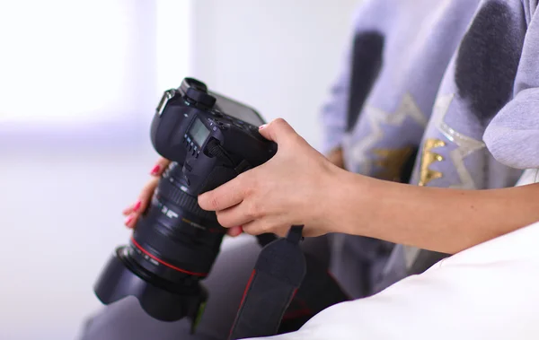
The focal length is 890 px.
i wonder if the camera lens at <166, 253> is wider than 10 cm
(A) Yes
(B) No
(B)
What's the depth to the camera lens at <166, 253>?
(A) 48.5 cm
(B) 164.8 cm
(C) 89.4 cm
(C)
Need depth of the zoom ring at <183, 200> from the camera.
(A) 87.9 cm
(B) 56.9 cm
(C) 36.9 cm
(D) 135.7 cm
(A)
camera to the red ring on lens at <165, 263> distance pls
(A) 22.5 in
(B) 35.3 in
(B)
